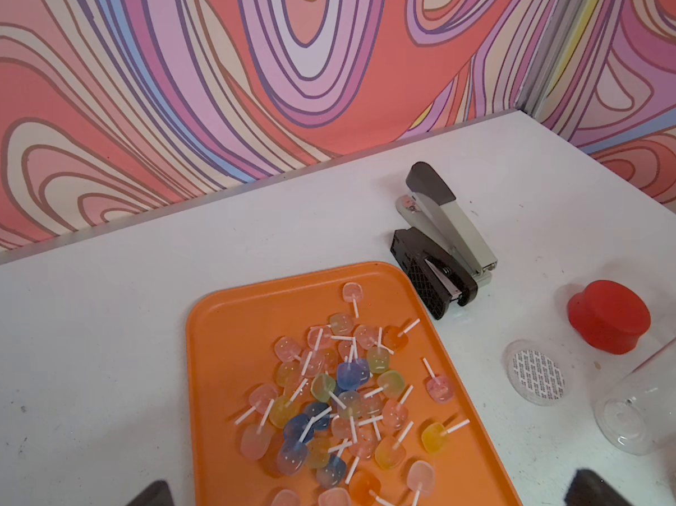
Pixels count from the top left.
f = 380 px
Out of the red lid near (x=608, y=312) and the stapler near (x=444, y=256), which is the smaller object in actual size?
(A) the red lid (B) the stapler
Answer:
A
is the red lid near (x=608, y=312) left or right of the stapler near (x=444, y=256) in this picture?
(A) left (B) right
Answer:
B
